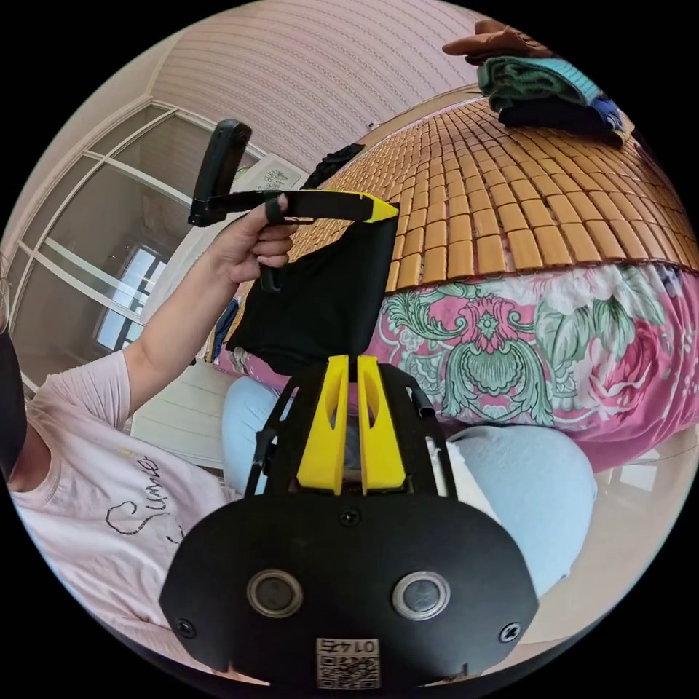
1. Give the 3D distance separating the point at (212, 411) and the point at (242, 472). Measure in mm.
1254 mm
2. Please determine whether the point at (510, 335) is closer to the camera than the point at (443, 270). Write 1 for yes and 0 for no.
1
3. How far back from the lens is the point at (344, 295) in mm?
228 mm
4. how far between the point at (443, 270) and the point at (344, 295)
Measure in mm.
113 mm
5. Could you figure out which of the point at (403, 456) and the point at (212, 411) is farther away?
the point at (212, 411)
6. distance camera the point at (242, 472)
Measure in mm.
375 mm
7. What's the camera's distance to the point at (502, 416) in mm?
121 mm
